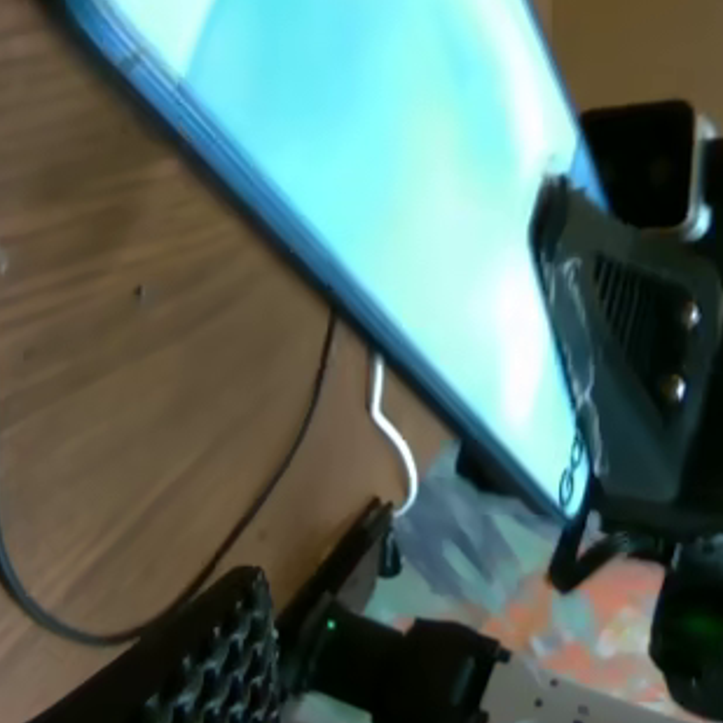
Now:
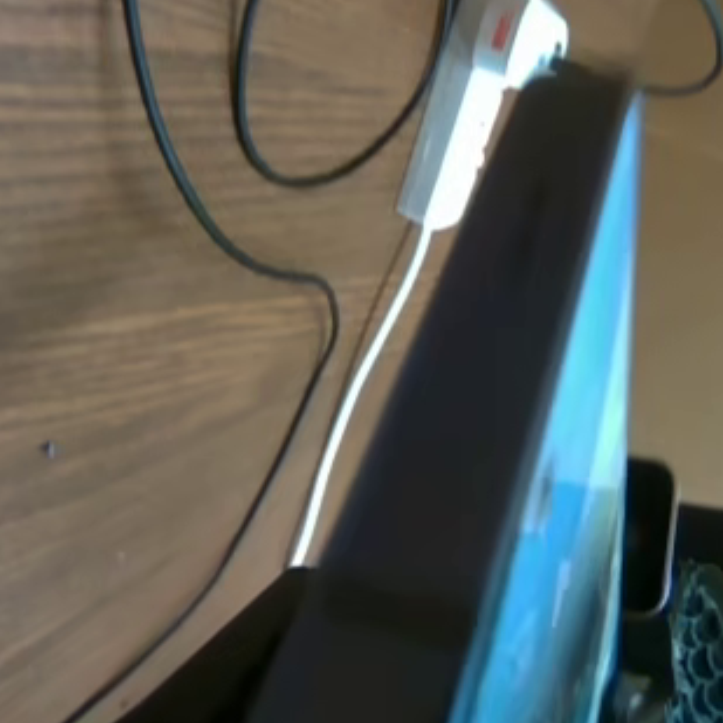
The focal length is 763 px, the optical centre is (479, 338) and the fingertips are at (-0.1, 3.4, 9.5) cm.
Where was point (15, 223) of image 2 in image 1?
[57, 68]
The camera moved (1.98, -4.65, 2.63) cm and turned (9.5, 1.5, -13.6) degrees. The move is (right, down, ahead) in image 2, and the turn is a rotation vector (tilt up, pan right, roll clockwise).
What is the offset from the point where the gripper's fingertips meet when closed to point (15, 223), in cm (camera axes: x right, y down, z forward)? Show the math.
In image 1: (57, 68)
Lens distortion: small
Without the rotation = (57, 68) rotated by (-9.5, -1.5, 13.6) degrees = (112, 111)
Disparity in y = 111 - 223 = -112 px
Pixels from centre = 111 - 338 = -227 px
Depth = (focal length × move down - pixels from centre × move ahead) / disparity = (763 × (-4.65) - (-227) × 2.63) / (-112) = (-3547.95 - (-597.01)) / (-112) = -2950.94 / (-112) = 26.3 cm
Right of the camera ≈ -16.2 cm
Down from the camera ≈ -4.0 cm
Offset = (right, down, depth) - fingertips = (-16.2, -4.0, 26.3) - (-0.1, 3.4, 9.5) = (-16.1, -7.4, 16.8) cm
Between the fingers? no
